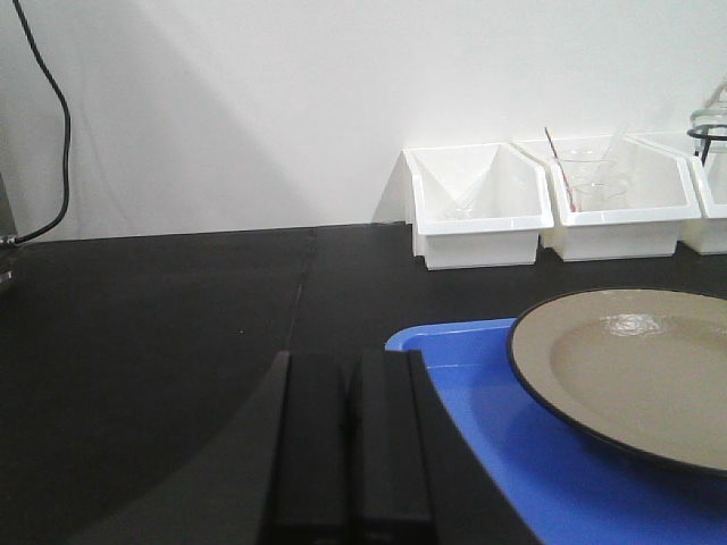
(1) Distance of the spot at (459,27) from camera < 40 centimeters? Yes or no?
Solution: no
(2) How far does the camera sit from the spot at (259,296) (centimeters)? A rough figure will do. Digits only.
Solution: 64
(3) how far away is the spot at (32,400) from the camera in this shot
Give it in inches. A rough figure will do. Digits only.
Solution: 19
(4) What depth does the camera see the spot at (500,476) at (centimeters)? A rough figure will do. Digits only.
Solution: 36
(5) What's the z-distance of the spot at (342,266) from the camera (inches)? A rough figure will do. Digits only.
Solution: 28
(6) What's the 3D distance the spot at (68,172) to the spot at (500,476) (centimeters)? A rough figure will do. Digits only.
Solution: 74
